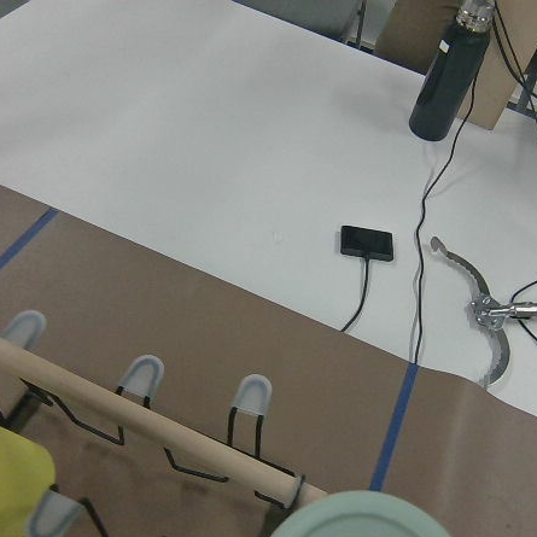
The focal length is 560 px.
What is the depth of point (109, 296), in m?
0.529
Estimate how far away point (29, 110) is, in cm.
79.8
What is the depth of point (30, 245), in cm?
54.5
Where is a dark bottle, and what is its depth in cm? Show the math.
Location: (448, 73)
Edge pixels: (433, 59), (474, 77)
Apparent size = √((474 - 433)² + (77 - 59)²) = 45 px
Actual size ≈ 6.9 cm
Distance from the camera = focal length × actual size / apparent size = 560 × 6.9 / 45 = 85.9 cm
